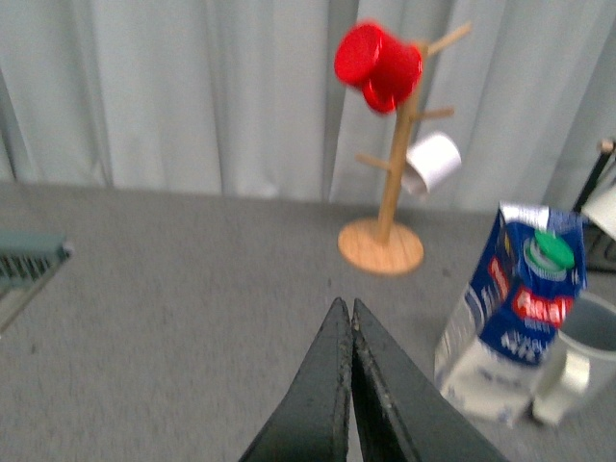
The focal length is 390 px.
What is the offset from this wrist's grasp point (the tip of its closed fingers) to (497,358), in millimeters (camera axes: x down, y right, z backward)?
(77, 138, -197)

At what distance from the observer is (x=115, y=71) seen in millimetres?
585

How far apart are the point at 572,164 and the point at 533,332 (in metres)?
0.525

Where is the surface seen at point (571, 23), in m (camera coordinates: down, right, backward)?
(-0.295, 0.365, -0.527)

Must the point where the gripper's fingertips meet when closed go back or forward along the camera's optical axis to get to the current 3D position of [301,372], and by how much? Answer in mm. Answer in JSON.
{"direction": "back", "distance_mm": 31}

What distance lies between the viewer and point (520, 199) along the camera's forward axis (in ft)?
2.265

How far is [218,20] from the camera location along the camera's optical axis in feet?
1.807

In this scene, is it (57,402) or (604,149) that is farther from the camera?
(604,149)

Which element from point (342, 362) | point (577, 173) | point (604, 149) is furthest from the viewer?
point (577, 173)

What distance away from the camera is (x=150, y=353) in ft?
1.342

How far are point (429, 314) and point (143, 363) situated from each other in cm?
33.7

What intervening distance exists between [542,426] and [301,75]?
528 millimetres

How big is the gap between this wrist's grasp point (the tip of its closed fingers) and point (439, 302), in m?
0.435

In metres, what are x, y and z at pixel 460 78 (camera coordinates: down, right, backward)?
(-0.234, 0.226, -0.564)

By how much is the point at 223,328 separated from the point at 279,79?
0.375 meters

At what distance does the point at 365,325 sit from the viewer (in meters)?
0.085

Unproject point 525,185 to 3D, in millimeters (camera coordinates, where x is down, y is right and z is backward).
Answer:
(-91, 384, -673)

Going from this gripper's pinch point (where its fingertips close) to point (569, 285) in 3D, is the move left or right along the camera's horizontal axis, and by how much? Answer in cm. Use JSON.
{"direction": "right", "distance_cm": 17.2}

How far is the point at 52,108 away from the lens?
2.046 ft

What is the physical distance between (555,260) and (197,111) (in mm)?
539

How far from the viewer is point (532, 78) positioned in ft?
1.860

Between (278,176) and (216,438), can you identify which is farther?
(278,176)

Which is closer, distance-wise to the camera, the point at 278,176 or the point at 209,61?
the point at 209,61

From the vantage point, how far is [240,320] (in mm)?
454

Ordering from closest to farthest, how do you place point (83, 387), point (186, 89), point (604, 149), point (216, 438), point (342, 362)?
point (342, 362) < point (216, 438) < point (83, 387) < point (604, 149) < point (186, 89)

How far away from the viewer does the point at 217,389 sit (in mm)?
379

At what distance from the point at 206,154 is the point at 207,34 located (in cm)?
18.6
